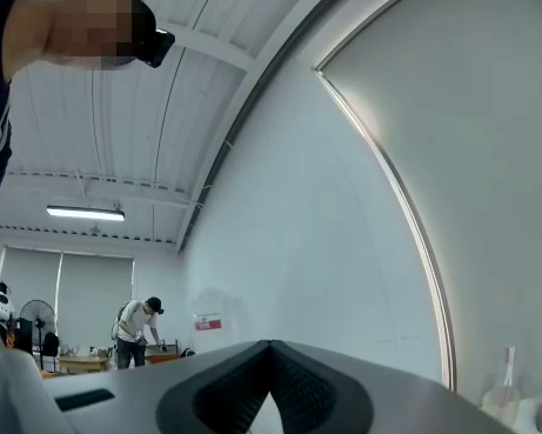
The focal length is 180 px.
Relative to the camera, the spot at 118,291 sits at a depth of three hundred centimetres.
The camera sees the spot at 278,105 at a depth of one hundred nineteen centimetres.
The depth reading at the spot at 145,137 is one hundred seventy-five centimetres.
